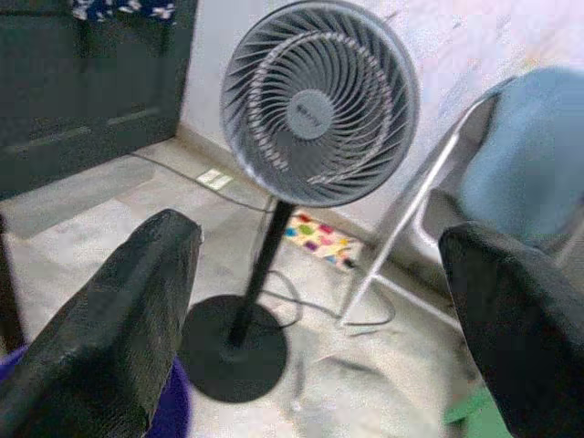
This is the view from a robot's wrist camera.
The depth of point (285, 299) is 1093 mm.
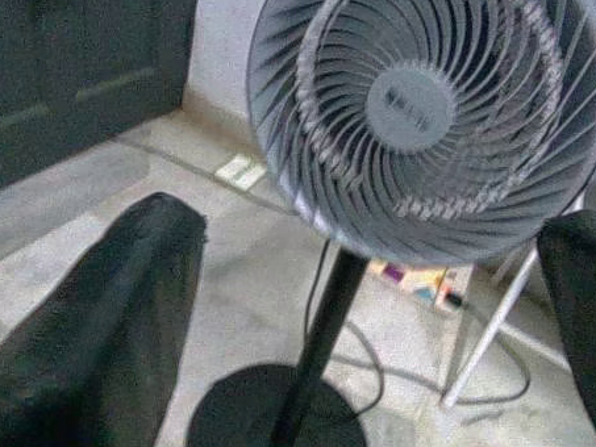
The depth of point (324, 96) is 406 mm.
